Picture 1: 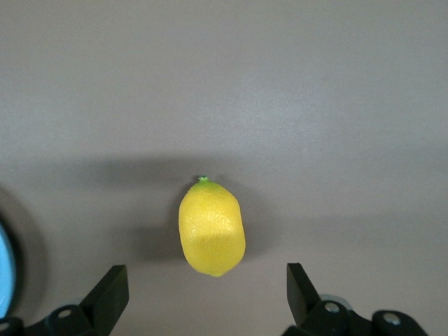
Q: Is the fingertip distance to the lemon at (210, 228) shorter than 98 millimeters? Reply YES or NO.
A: YES.
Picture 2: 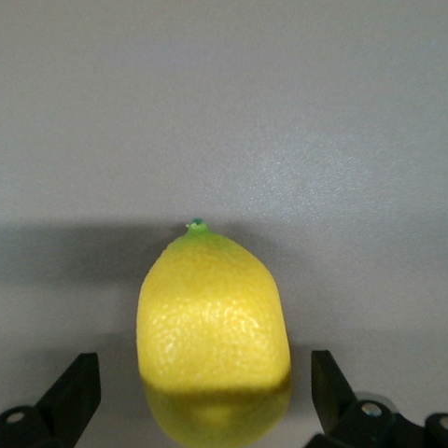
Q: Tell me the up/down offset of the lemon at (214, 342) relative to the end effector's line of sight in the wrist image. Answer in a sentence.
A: Move 26 millimeters up.
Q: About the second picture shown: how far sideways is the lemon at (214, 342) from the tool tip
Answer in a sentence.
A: It's 5 millimeters to the right.
